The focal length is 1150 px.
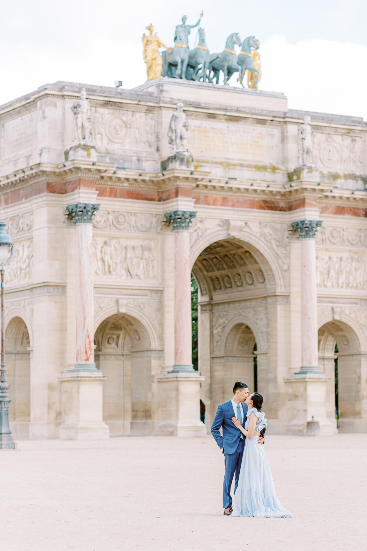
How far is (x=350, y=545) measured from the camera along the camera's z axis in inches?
552

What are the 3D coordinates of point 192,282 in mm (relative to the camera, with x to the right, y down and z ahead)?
(627, 499, 77375)

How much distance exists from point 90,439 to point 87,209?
8.79m

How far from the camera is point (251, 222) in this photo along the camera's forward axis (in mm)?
49125

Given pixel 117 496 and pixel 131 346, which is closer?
pixel 117 496

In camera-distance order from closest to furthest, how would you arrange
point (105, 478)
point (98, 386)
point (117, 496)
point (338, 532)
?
1. point (338, 532)
2. point (117, 496)
3. point (105, 478)
4. point (98, 386)

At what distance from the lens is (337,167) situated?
52.1 m

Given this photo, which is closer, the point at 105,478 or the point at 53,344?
the point at 105,478

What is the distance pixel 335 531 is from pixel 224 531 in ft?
4.83

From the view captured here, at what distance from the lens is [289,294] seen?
49.7 metres

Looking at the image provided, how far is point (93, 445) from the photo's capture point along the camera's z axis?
125ft

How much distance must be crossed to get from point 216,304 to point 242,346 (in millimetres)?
2322

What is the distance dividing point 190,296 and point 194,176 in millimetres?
4865

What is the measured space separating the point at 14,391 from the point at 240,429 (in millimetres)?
32097

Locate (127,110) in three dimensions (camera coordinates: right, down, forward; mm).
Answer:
(-2295, -6738, 46906)

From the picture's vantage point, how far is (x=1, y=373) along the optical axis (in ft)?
121

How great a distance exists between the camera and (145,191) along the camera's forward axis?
4688 centimetres

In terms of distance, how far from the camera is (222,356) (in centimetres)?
5300

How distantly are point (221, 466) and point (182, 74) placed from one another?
1007 inches

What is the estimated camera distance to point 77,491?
68.3 ft

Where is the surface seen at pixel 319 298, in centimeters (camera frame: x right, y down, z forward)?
(601, 100, 5081)

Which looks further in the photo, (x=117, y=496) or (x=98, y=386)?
(x=98, y=386)

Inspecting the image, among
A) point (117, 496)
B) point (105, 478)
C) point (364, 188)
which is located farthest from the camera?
point (364, 188)
